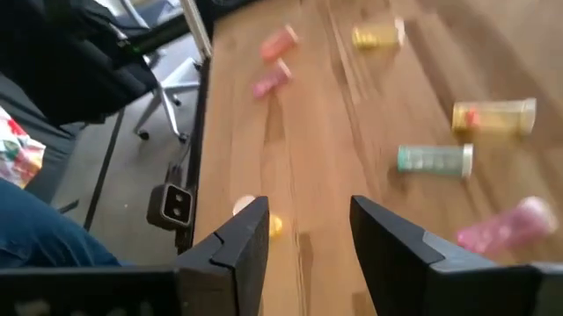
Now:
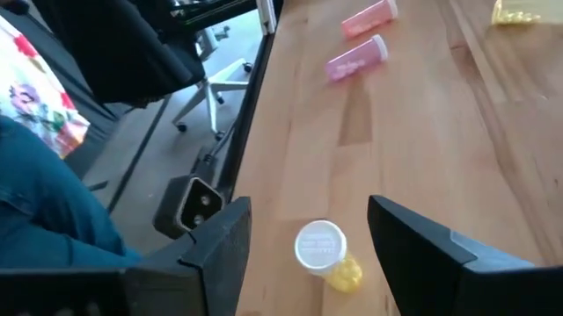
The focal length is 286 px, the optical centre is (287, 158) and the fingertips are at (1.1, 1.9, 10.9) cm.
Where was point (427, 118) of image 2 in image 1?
[316, 119]
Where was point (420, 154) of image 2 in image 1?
[313, 145]
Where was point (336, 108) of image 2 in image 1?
[261, 118]
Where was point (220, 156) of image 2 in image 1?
[184, 165]
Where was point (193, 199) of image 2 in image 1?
[171, 199]
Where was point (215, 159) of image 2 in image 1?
[181, 169]
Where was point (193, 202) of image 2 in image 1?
[171, 201]
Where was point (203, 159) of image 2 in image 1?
[172, 170]
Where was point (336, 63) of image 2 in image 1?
[258, 84]
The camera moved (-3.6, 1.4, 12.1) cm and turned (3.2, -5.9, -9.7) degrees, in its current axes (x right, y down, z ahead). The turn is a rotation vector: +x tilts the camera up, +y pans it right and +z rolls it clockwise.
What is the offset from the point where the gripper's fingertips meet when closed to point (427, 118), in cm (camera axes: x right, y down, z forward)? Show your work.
In image 1: (316, 119)
Lens distortion: small
Without the rotation = (316, 119) rotated by (-3.2, 5.9, 9.7) degrees = (351, 143)
Disparity in x = 351 − 427 = -76 px
Pixels from centre = 351 − 287 = 64 px
Depth = (focal length × move right − pixels from centre × move ahead) / disparity = (286 × (-3.6) − 64 × 12.1) / (-76) = (-1029.6 − 774.4) / (-76) = -1804 / (-76) = 23.7 cm
Right of the camera = (x − centre x) × depth / focal length = (427 − 287) × 23.7 / 286 = 11.6 cm
Down from the camera = (y − centre y) × depth / focal length = (118 − 158) × 23.7 / 286 = -3.3 cm
Offset = (right, down, depth) − fingertips = (11.6, -3.3, 23.7) − (1.1, 1.9, 10.9) = (10.5, -5.2, 12.8) cm
Is that point where the fingertips would close? no
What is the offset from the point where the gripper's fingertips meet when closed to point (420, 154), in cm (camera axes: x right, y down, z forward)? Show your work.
In image 1: (313, 145)
Lens distortion: small
Without the rotation = (313, 145) rotated by (-3.2, 5.9, 9.7) degrees = (343, 168)
Disparity in x = 343 − 420 = -77 px
Pixels from centre = 343 − 287 = 56 px
Depth = (focal length × move right − pixels from centre × move ahead) / disparity = (286 × (-3.6) − 56 × 12.1) / (-77) = (-1029.6 − 677.6) / (-77) = -1707.2 / (-77) = 22.2 cm
Right of the camera = (x − centre x) × depth / focal length = (420 − 287) × 22.2 / 286 = 10.3 cm
Down from the camera = (y − centre y) × depth / focal length = (154 − 158) × 22.2 / 286 = -0.3 cm
Offset = (right, down, depth) − fingertips = (10.3, -0.3, 22.2) − (1.1, 1.9, 10.9) = (9.2, -2.2, 11.3) cm
Is that point where the fingertips would close? no
